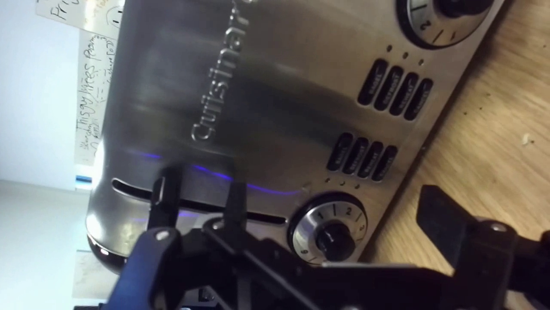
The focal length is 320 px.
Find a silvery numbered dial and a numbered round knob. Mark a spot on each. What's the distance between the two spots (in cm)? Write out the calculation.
Silvery numbered dial: pixel (440, 22), depth ≈ 13.9 cm
Numbered round knob: pixel (327, 231), depth ≈ 17.7 cm
Offset across the image ≈ 11.0 cm
Depth offset = 17.7 − 13.9 = 3.8 cm
Distance = √(offset across the image² + depth offset²) = √(11.0² + 3.8²) = 11.6 cm
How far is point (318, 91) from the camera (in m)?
0.148
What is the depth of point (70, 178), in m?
3.092
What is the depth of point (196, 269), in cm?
11.3
